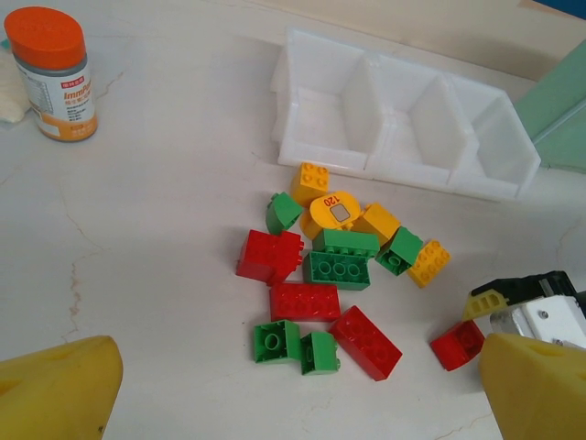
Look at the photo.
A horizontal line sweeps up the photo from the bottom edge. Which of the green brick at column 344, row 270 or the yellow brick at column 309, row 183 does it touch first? The green brick.
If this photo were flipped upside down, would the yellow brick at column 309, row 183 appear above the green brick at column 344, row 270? No.
